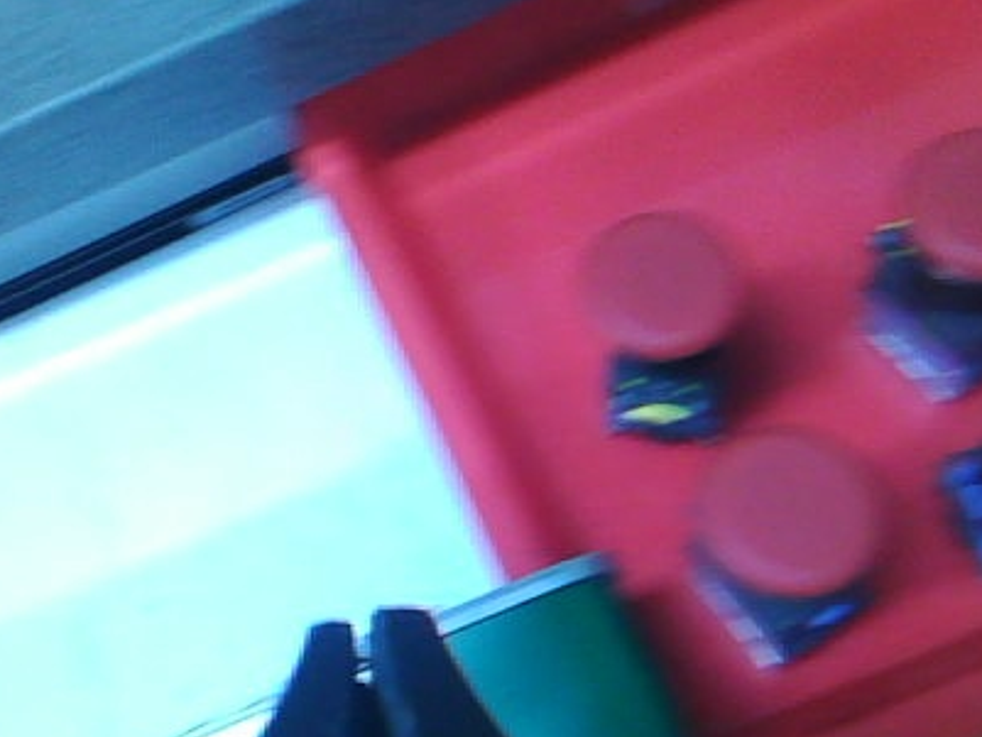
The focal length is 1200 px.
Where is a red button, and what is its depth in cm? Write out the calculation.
Pixel: (662, 285)
Opposite edges: (627, 219), (693, 353)
Span in pixels = √((693 - 627)² + (353 - 219)²) = 149 px
True span ≈ 3.6 cm
Depth = focal length · true span / span in pixels = 1200 · 3.6 / 149 = 29.0 cm
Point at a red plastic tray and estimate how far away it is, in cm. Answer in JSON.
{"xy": [770, 113], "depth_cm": 37.5}
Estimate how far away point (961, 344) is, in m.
0.30
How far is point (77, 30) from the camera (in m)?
0.33
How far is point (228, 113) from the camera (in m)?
0.35
